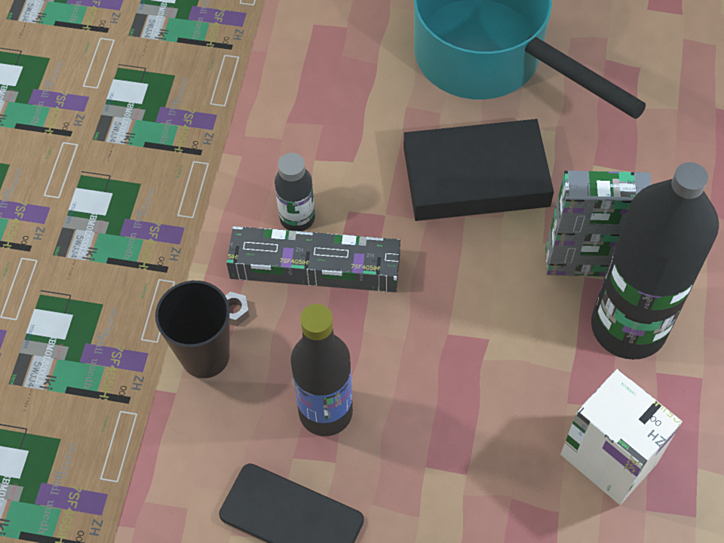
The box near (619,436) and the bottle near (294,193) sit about 45 centimeters from each other.
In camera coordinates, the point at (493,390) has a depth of 135 centimeters.
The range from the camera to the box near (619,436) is 119 centimeters.
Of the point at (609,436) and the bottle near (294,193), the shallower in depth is the point at (609,436).
